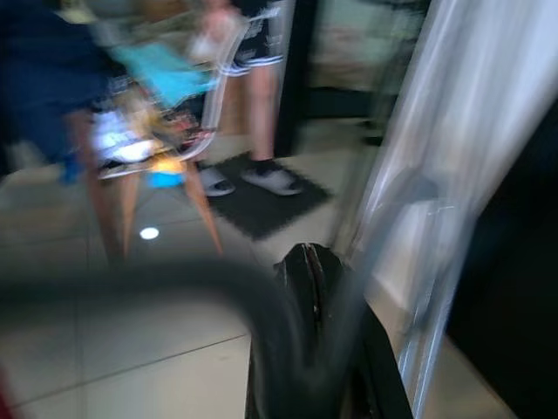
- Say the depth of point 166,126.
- 98.8 cm
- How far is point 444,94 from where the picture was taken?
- 84.3 cm
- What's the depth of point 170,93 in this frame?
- 96.6 cm
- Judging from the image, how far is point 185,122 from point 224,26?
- 33.1 cm
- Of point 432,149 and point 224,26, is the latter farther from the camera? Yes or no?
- Yes
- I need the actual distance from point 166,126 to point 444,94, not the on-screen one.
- 72.3 cm
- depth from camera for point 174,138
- 100.5 cm
